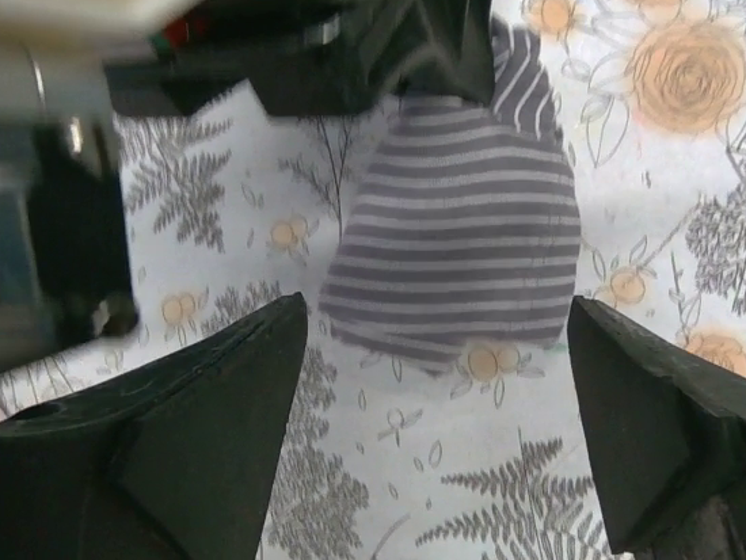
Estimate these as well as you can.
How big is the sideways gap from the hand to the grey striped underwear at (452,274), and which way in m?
right: 0.006 m
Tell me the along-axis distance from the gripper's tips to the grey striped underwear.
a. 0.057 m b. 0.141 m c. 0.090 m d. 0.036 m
d
